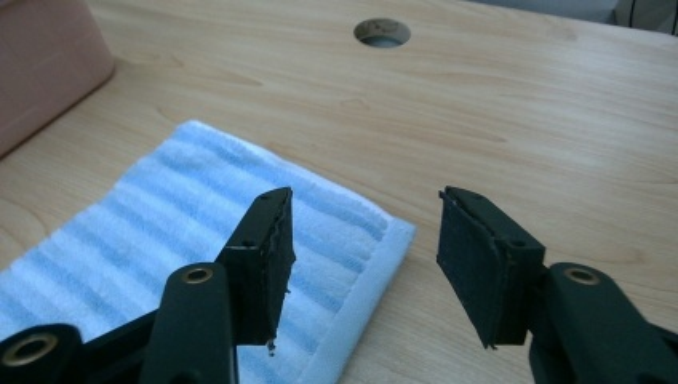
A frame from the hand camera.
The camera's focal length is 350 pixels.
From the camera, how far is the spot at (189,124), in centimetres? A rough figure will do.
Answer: About 20 cm from the camera.
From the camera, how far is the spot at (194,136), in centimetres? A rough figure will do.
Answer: That's 20 cm.
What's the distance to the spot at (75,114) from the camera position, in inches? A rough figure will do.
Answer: About 10 in from the camera.
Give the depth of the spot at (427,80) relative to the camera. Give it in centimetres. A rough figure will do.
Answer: Estimated at 26 cm.
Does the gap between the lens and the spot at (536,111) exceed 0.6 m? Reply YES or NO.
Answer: NO
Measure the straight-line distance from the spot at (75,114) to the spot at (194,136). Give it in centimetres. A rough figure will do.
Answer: Around 11 cm.
